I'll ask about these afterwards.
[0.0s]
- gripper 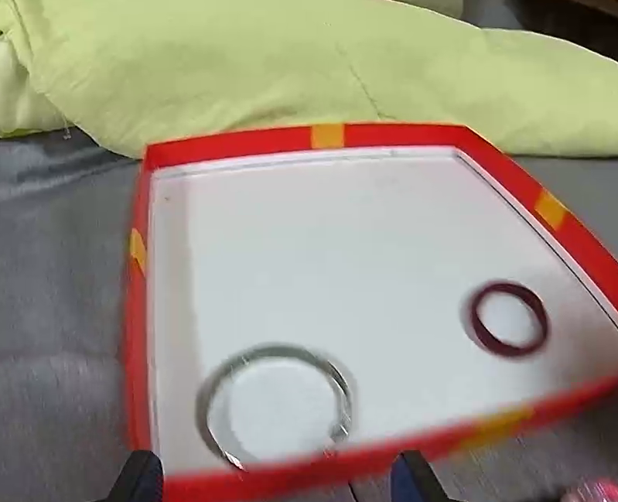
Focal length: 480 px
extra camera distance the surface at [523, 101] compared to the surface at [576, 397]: 9 inches.
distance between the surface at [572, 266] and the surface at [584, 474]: 6 inches.
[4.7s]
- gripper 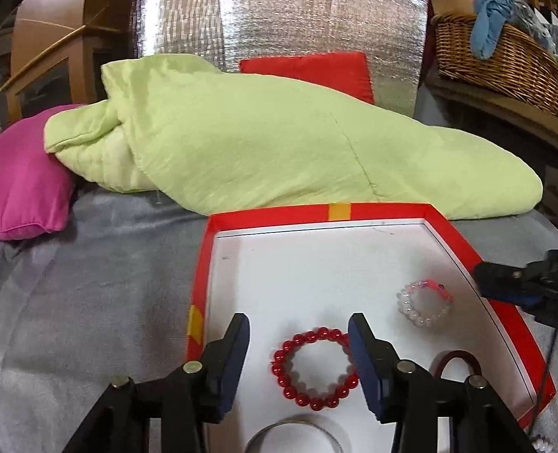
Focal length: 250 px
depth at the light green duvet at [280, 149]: 11 inches.
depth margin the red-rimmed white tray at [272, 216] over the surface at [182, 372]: 8 inches.
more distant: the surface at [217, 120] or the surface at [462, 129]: The surface at [462, 129].
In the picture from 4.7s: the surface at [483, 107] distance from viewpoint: 19 inches.
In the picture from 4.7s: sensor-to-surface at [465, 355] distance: 5 inches.
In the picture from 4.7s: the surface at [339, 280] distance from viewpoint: 8 inches.
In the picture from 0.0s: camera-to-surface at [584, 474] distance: 7 inches.
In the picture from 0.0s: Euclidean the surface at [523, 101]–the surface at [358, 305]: 12 inches.
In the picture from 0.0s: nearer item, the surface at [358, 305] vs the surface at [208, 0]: The surface at [358, 305].
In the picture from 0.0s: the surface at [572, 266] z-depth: 11 inches.
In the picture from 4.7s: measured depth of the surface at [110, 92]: 10 inches.
